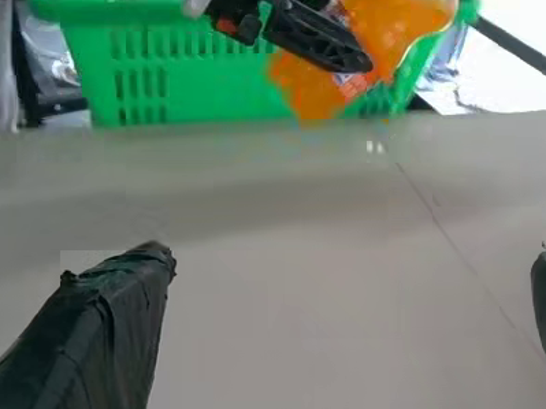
Query: What's farther from the viewpoint: point <111, 274> or point <192, 96>?
Result: point <192, 96>
Query: how far away is point <197, 62> from the camera in this shot
(in inches) A rough figure will do. Just the number.
Result: 19
Query: how far away is point <91, 363> from the camera in this shot
(in inches) A rough figure will do. Just the number.
Result: 3
Query: From this vantage point, how far off is point <82, 338> (inches)? A rough figure will do. Just the number.
Result: 3
Query: Depth reading at point <99, 270> (inches)? A rough figure will do. Just the number.
Result: 3
